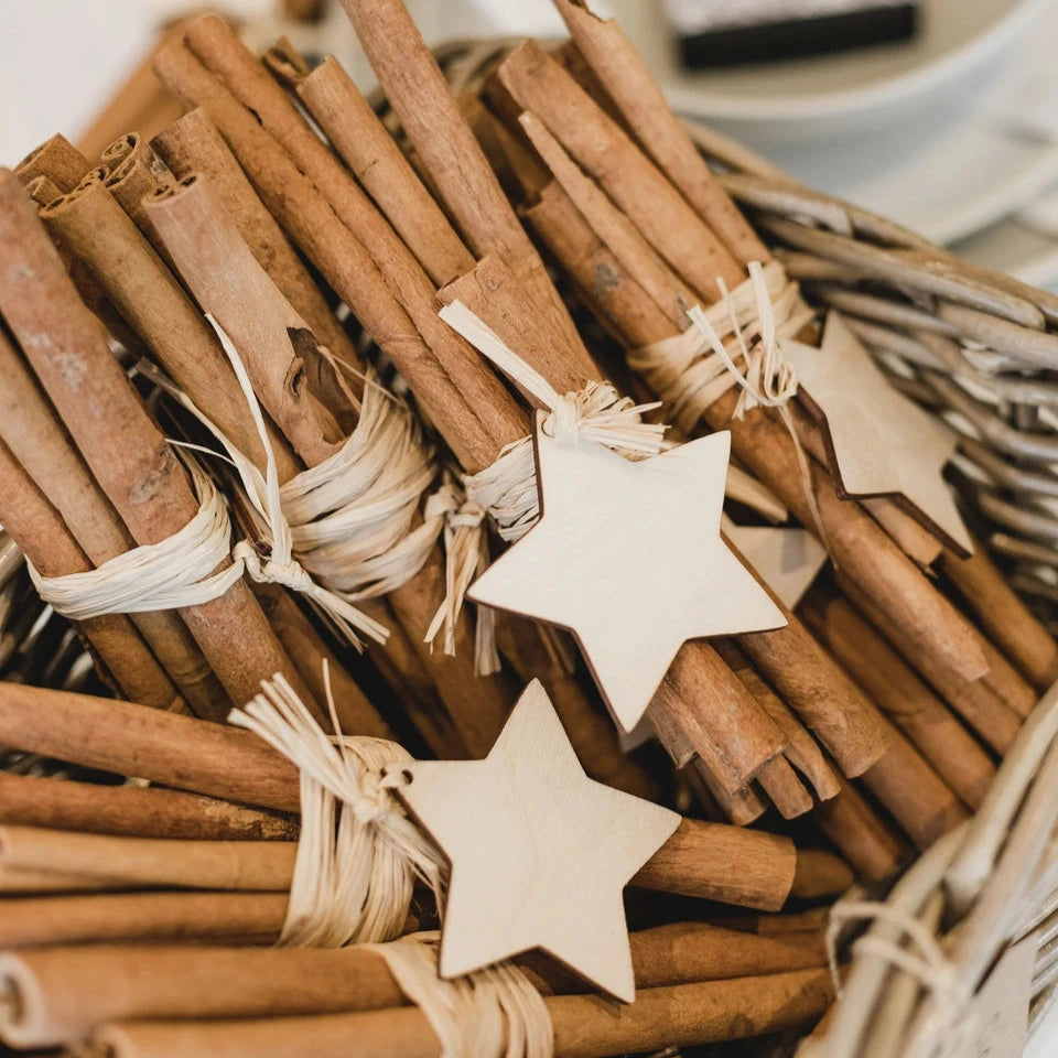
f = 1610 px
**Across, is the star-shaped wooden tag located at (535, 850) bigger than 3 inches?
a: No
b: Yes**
a

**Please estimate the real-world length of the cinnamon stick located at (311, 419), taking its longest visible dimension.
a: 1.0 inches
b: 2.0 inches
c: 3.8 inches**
c

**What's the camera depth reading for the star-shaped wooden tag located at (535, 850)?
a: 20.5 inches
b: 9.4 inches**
b

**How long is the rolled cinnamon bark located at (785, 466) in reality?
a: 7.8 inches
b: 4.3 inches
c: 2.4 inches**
b

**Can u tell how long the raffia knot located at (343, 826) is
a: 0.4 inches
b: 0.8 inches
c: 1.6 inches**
c

